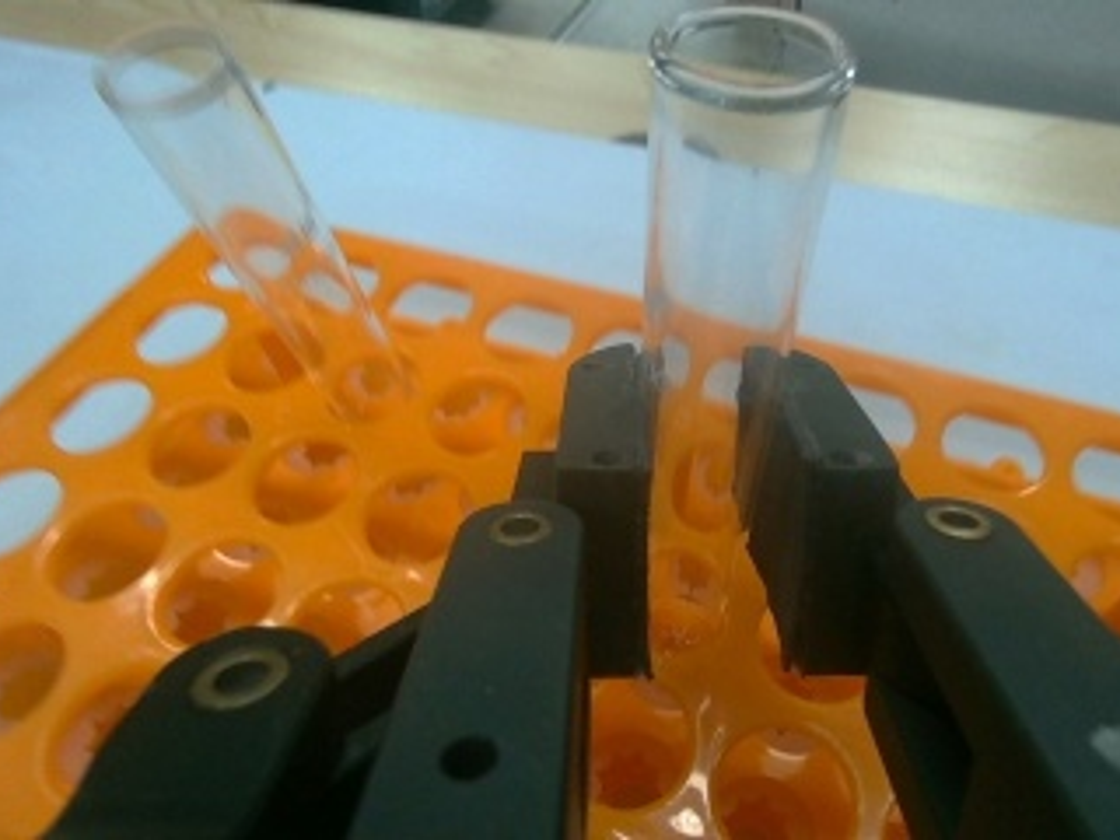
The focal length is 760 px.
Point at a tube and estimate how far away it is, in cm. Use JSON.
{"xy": [173, 85], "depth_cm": 8.4}
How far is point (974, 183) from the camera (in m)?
0.291
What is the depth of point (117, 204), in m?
0.258
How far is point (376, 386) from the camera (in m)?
0.135
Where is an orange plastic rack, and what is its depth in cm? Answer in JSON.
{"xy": [159, 509], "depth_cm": 12.8}
